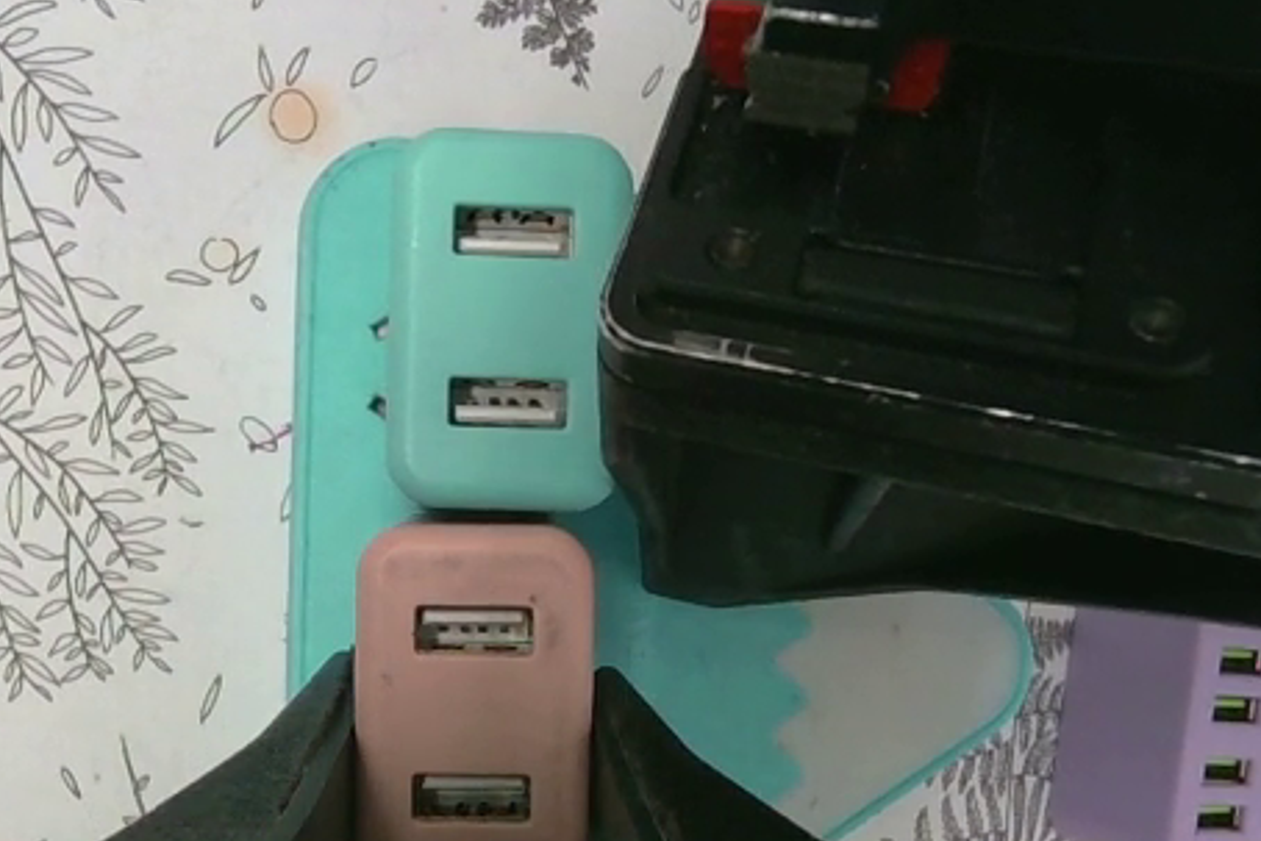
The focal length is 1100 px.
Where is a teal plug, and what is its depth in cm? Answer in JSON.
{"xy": [509, 217], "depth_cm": 11.6}
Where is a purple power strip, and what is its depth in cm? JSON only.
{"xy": [1215, 736], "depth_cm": 21.1}
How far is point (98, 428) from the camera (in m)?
0.179
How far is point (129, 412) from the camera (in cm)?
18.0
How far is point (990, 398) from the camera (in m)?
0.078
